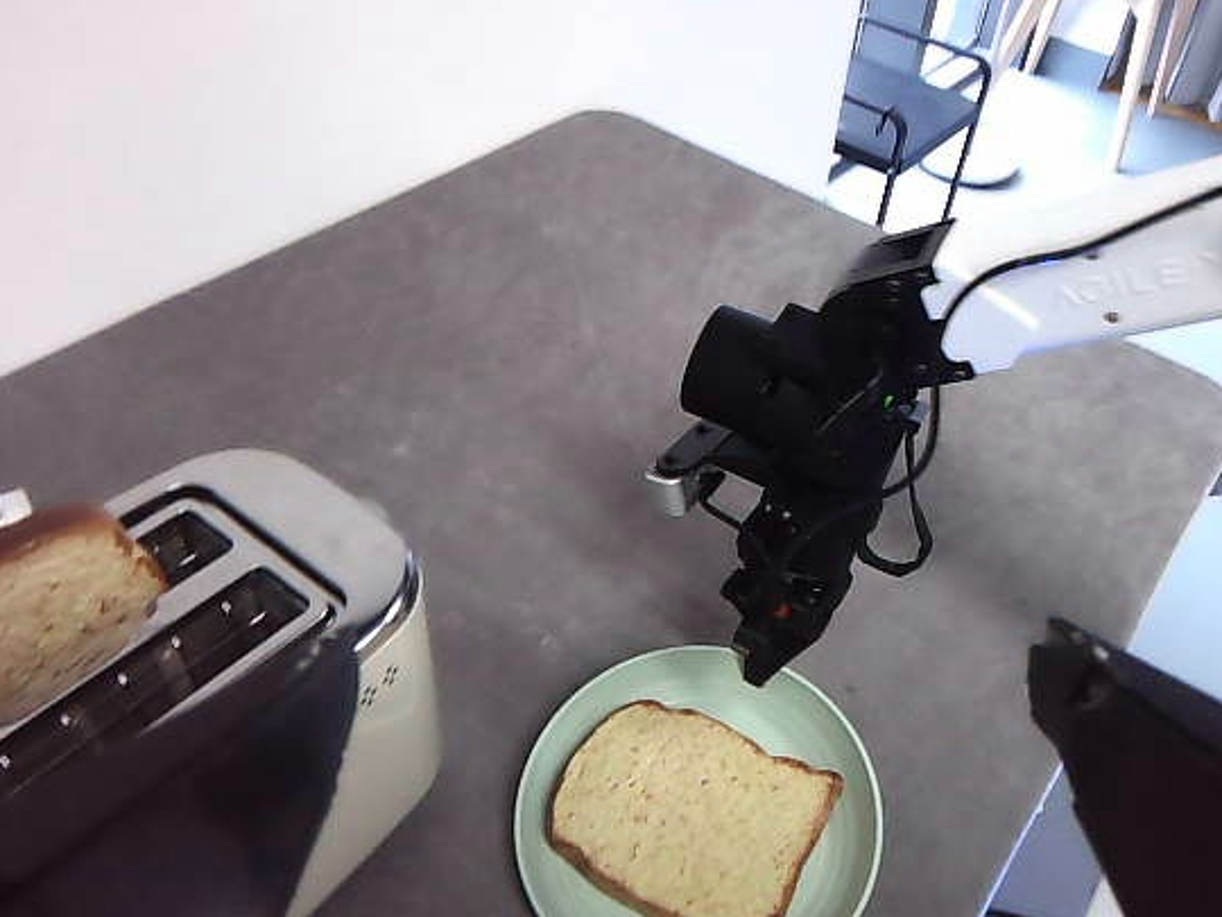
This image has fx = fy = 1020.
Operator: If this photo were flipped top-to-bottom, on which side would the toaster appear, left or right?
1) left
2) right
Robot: 1)
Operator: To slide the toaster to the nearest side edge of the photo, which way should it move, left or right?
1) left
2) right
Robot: 1)
